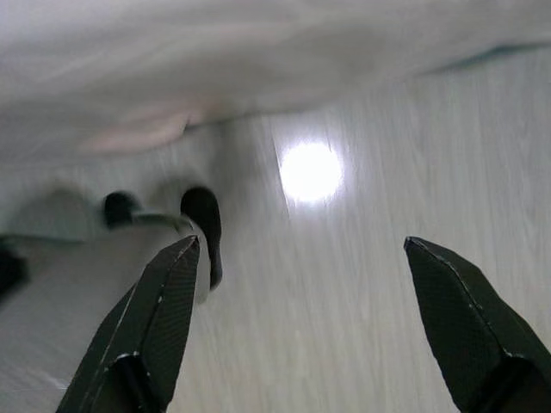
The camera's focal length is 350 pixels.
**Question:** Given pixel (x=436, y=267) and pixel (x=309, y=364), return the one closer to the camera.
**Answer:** Pixel (x=436, y=267)

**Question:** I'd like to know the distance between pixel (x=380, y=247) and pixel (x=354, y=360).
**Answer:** 9.0 inches

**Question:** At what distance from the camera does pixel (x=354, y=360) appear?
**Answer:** 26.2 inches

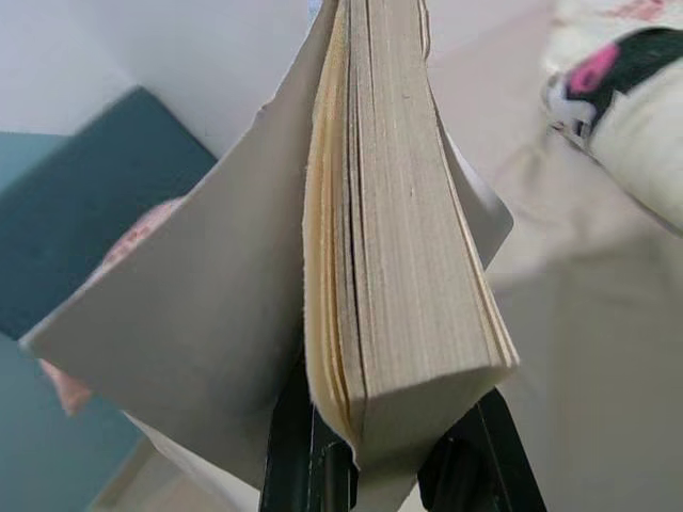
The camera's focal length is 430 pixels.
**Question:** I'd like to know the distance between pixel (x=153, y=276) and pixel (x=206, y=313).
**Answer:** 0.4 inches

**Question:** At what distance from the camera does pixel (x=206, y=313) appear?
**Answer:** 3.0 inches

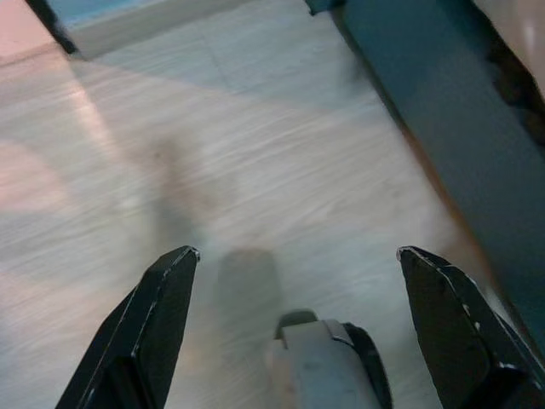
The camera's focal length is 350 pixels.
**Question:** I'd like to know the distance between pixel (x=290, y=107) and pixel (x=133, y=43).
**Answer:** 11.3 inches

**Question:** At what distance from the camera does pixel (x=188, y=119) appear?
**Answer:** 22.1 inches

